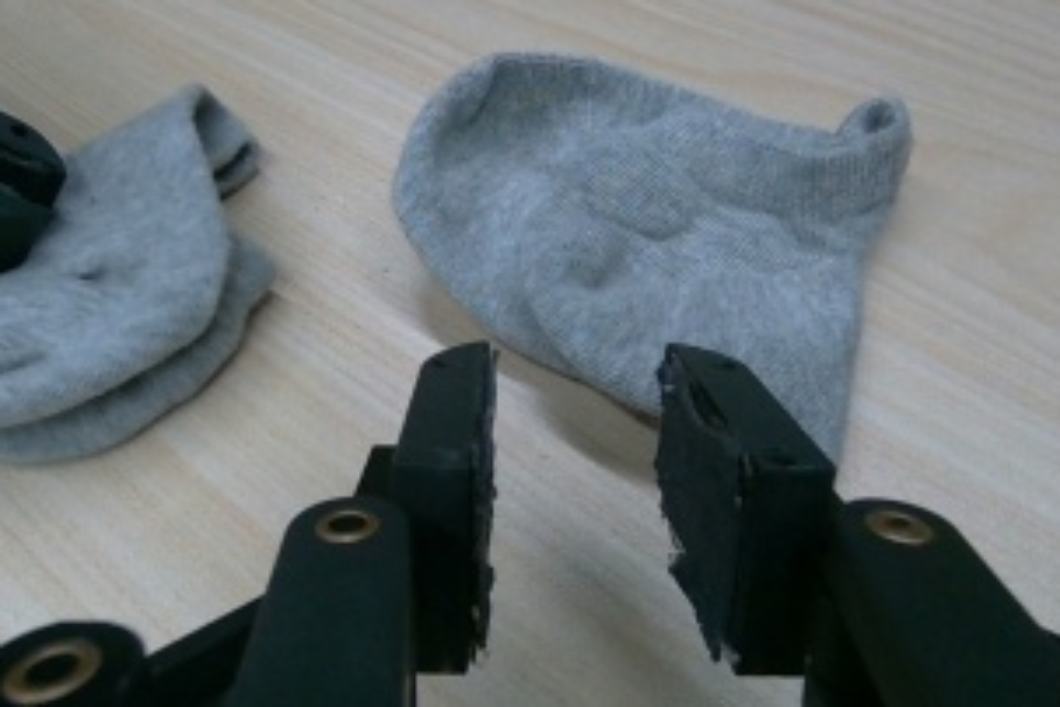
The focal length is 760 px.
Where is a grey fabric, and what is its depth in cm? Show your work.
Location: (631, 218)
Edges: (401, 172), (858, 275)
Apparent span = √((858 − 401)² + (275 − 172)²) = 468 px
Physical span ≈ 9.2 cm
Distance from the camera = focal length × physical span ÷ apparent span = 760 × 9.2 ÷ 468 = 14.9 cm
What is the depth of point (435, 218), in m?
0.148
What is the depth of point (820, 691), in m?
0.070
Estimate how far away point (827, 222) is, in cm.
15.0
